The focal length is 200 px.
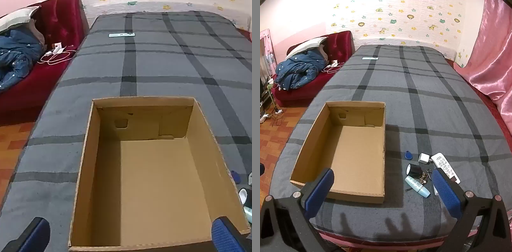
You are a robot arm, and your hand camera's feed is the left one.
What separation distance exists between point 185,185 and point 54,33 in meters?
1.743

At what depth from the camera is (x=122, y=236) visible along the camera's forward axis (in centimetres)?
29.3

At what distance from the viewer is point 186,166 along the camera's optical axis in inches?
15.87

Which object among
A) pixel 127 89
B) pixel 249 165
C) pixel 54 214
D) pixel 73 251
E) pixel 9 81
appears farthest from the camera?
pixel 9 81

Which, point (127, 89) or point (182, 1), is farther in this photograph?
point (182, 1)

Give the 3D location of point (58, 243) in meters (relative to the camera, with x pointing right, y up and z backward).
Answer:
(-0.121, -0.198, -0.279)

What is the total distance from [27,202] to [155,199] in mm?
267

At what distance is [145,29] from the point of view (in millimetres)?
1255

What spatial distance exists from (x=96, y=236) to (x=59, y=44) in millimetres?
1706

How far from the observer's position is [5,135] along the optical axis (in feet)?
4.712

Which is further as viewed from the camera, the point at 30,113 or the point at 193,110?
the point at 30,113

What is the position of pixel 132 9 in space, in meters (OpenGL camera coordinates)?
(0.057, 1.103, -1.592)

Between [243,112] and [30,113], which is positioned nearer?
[243,112]

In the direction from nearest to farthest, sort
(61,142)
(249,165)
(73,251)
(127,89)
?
(73,251) < (249,165) < (61,142) < (127,89)

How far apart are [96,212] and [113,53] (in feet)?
2.608

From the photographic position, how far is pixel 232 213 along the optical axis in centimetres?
22.3

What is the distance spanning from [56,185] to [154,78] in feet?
1.689

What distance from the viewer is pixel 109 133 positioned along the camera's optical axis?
0.454 metres

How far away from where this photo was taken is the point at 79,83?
0.704 m

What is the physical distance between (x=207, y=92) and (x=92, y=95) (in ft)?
1.252

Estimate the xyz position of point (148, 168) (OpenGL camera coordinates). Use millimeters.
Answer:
(47, -89, -403)

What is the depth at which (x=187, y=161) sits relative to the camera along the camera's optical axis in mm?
412

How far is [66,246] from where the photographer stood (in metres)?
0.274
